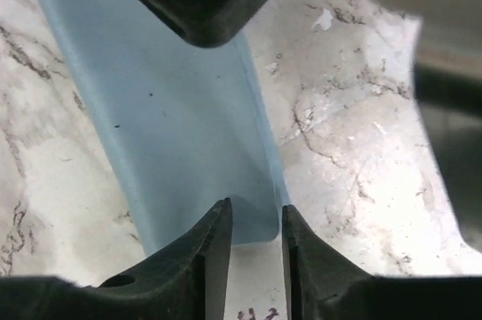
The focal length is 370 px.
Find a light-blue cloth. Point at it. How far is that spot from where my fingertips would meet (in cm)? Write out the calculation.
Where the fingertips would meet: at (256, 213), depth ≈ 14.9 cm
Light-blue cloth: at (176, 107), depth ≈ 14.8 cm
Ahead = object depth − fingertip depth = 14.8 − 14.9 = -0.1 cm
Right of the fingertips ≈ -3.2 cm
Down from the fingertips ≈ -4.2 cm
Distance = √(ahead² + right² + down²) = √((-0.1)² + (-3.2)² + (-4.2)²) = 5.3 cm
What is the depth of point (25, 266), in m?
0.156
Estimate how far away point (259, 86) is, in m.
0.150
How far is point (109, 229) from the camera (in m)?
0.156
